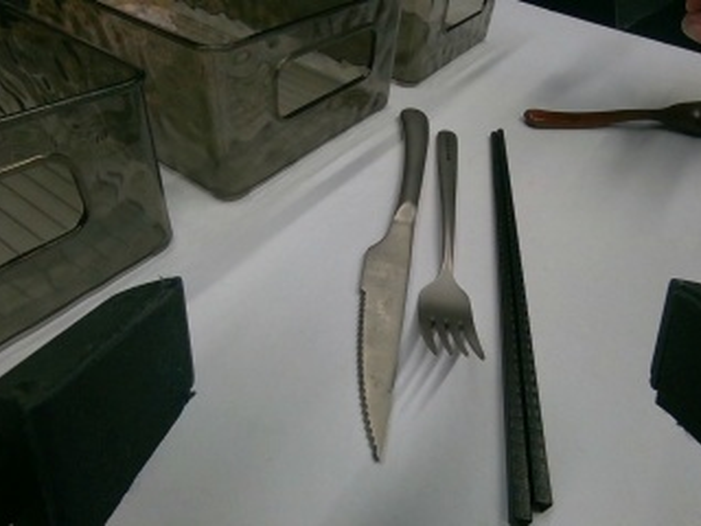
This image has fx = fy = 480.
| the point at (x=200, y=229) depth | 22.7 centimeters |
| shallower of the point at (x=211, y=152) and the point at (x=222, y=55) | The point at (x=222, y=55) |
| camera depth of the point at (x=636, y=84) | 39.1 centimeters |
